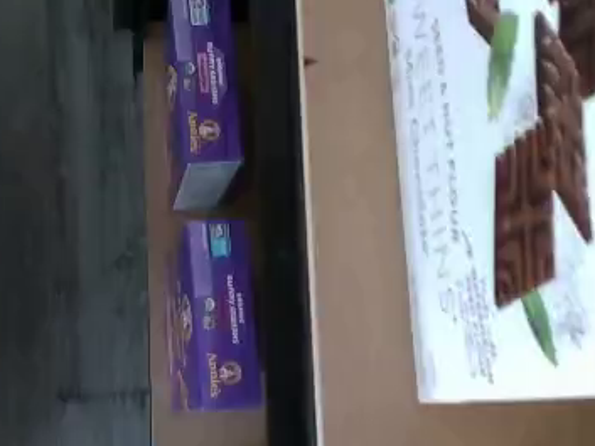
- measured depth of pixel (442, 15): 26 centimetres.
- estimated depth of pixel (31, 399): 97 centimetres.
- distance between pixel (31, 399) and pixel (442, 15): 79 centimetres.
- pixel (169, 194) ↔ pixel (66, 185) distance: 15 centimetres.
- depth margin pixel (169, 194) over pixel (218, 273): 18 centimetres.
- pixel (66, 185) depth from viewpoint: 102 centimetres.
